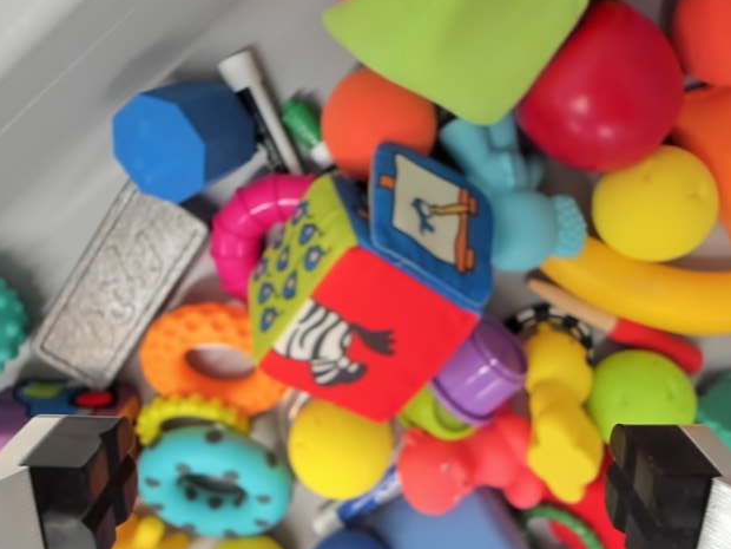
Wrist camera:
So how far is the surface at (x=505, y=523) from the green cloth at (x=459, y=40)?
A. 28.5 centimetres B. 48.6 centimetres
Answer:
A. 28.5 centimetres
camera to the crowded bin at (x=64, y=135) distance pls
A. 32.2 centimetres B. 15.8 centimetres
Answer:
A. 32.2 centimetres
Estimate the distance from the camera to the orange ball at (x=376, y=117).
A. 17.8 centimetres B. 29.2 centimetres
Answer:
B. 29.2 centimetres
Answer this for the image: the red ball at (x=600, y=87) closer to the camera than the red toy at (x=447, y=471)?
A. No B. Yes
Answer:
B. Yes
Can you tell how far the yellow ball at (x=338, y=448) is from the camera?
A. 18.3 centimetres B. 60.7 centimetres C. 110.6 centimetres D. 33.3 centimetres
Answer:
D. 33.3 centimetres
